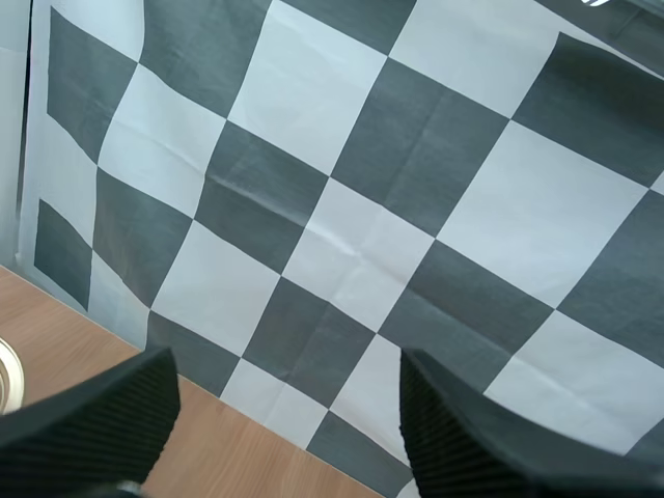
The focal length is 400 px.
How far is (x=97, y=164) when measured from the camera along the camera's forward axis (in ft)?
1.96

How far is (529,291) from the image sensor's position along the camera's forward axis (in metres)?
0.46

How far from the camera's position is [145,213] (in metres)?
0.59

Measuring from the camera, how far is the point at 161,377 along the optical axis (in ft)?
0.34

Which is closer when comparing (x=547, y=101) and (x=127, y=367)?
(x=127, y=367)

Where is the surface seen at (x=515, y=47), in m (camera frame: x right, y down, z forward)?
(0.183, -0.209, 0.404)

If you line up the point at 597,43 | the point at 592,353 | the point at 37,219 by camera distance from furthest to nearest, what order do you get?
1. the point at 37,219
2. the point at 592,353
3. the point at 597,43

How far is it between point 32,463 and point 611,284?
509 millimetres

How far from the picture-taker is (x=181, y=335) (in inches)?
24.66

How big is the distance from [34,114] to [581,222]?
793mm

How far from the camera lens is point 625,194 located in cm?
40.9

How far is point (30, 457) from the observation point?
6.5 cm

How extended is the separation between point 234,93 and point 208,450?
483 mm

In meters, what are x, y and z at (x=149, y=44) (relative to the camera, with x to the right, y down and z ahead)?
(-0.243, -0.276, 0.524)

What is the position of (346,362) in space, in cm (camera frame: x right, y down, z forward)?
(1.6, 15.6, 57.2)

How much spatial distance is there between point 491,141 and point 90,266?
646mm

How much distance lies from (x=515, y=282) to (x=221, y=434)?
1.491ft

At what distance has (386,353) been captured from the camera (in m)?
0.55

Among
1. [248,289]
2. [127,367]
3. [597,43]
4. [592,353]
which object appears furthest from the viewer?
[248,289]

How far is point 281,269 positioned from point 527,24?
40.1cm

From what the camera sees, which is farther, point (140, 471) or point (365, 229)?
point (365, 229)

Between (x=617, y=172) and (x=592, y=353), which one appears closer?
(x=617, y=172)

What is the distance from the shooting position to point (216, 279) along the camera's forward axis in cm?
59.3
